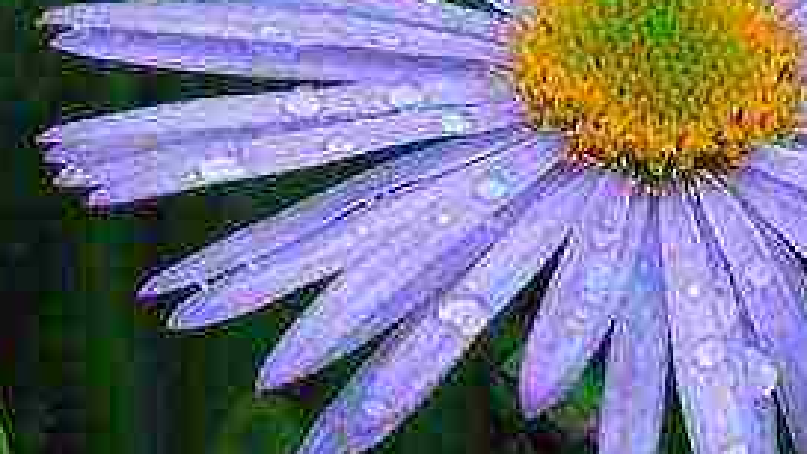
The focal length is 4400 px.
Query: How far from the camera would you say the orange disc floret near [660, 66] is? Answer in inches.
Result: 7in.
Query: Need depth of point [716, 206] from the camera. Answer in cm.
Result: 16cm.
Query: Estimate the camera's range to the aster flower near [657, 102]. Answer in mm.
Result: 169mm.
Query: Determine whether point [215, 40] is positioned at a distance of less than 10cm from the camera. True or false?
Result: False.
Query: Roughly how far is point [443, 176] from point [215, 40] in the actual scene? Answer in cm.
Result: 1cm.
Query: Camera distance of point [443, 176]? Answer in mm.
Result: 163mm.
